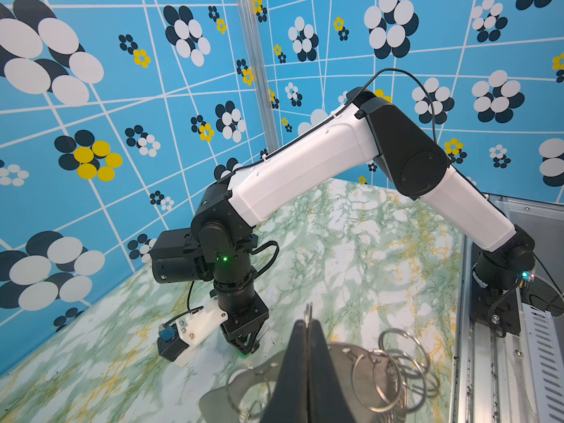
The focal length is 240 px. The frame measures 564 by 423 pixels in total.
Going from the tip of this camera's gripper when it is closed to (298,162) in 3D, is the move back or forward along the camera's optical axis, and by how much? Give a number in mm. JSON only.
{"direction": "forward", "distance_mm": 158}

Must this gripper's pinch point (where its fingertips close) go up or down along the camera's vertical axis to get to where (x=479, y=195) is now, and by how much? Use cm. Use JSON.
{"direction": "up", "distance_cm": 6.3}

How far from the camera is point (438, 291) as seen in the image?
44.9cm

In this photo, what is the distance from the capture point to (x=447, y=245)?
524mm

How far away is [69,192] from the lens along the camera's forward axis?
55.3cm

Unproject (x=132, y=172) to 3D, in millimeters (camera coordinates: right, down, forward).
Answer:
(-374, -95, 635)

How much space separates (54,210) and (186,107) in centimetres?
37.6

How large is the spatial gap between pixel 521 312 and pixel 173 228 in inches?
33.38

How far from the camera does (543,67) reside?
43.4cm

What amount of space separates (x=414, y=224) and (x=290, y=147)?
19.05 inches

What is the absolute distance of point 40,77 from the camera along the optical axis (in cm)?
47.4

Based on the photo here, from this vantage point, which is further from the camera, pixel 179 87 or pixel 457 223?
pixel 179 87

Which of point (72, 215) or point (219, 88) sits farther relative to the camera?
point (219, 88)

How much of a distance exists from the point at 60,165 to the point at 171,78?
31.5 cm

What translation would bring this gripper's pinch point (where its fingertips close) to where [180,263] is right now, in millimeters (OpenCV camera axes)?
(-143, 19, 242)

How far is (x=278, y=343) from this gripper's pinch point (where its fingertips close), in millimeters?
390

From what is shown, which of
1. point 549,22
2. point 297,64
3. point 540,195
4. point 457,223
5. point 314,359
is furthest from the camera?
point 297,64

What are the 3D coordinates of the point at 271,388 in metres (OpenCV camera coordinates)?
(-0.013, 0.261, 0.393)

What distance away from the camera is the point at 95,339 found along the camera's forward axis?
1.755ft

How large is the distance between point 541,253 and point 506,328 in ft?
0.742

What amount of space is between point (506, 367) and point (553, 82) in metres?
0.554

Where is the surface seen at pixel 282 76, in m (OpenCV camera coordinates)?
(0.008, -0.457, 0.829)

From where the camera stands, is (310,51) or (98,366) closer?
(98,366)

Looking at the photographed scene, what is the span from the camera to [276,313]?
0.491 metres

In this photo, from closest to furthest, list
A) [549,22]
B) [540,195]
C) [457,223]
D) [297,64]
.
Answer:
[457,223] → [549,22] → [540,195] → [297,64]

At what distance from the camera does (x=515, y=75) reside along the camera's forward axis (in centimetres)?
46.9

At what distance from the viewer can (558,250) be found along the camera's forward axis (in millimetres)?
454
